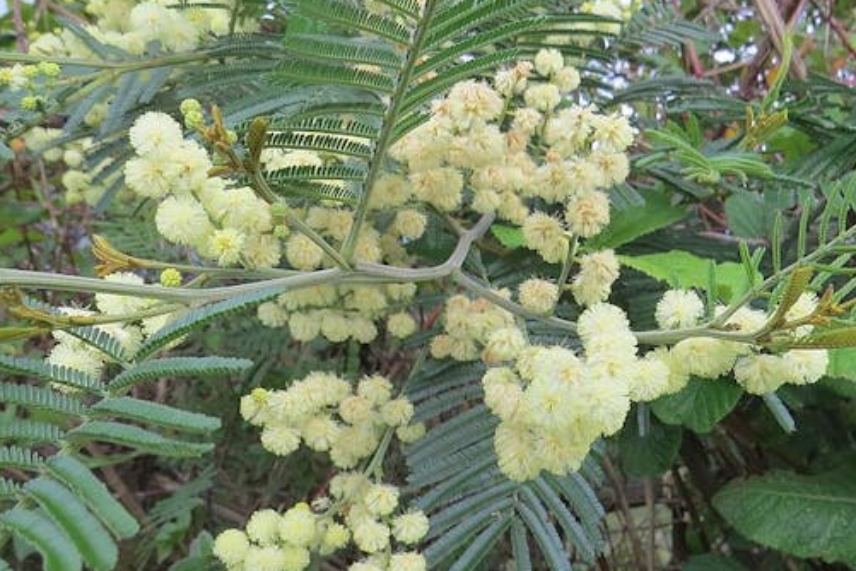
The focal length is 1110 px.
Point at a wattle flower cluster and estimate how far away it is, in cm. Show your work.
Pixel: (274, 233)
Opposite edges: (130, 144), (414, 318)
Span in pixels = √((414 − 130)² + (318 − 144)²) = 333 px
True span ≈ 6.2 cm
Distance from the camera = focal length × true span / span in pixels = 1110 × 6.2 / 333 = 20.7 cm
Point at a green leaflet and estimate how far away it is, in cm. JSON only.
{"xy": [836, 517], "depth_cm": 25.6}
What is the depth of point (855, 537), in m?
0.252
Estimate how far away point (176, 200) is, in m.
0.198
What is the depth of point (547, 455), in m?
0.197
